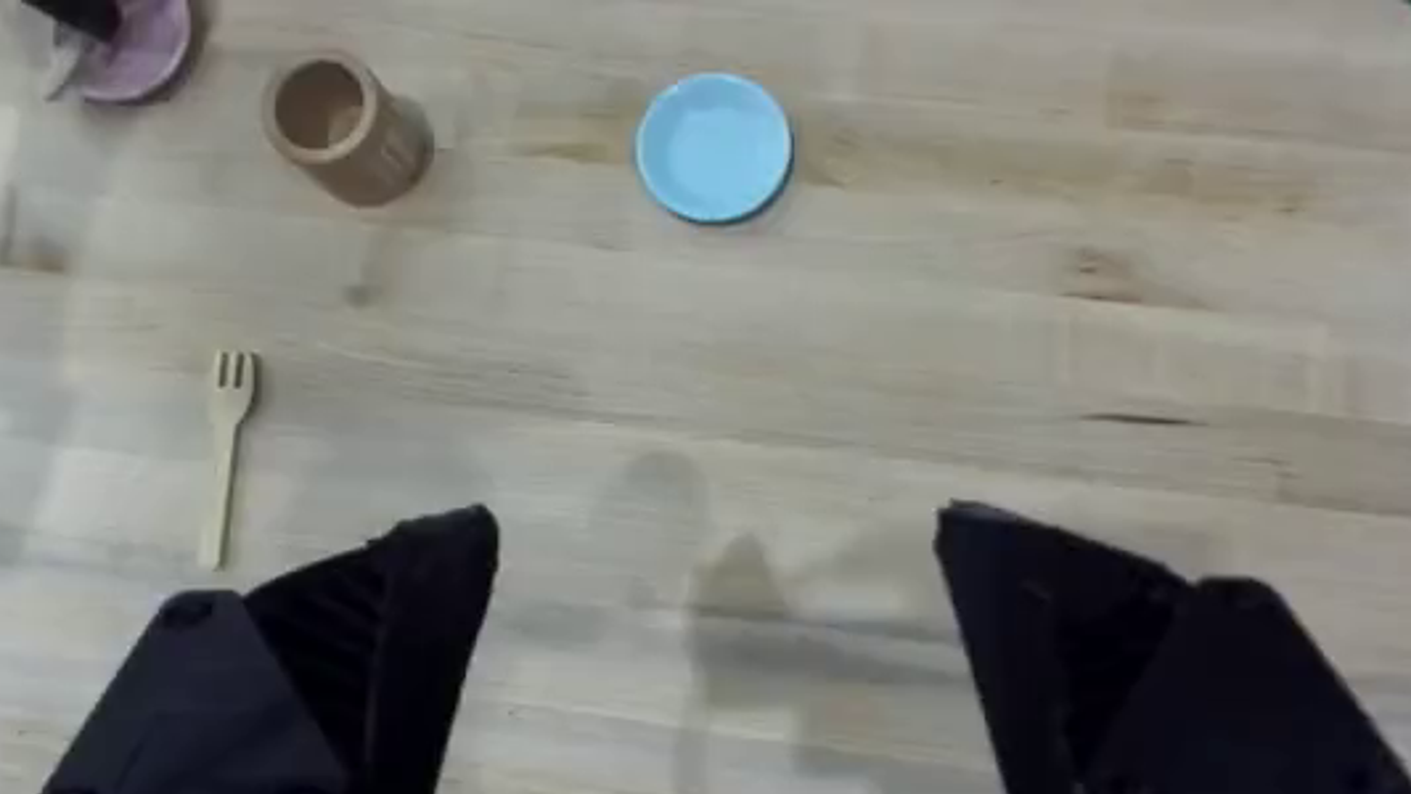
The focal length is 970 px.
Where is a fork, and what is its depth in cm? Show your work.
Location: (231, 387)
Edge pixels: (223, 555), (233, 354)
Apparent span = sqrt((233 - 223)^2 + (555 - 354)^2) = 201 px
Real span ≈ 10.6 cm
Depth = focal length * real span / apparent span = 970 * 10.6 / 201 = 51.2 cm
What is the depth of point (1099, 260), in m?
0.488
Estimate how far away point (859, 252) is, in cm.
49.6
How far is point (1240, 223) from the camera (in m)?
0.486
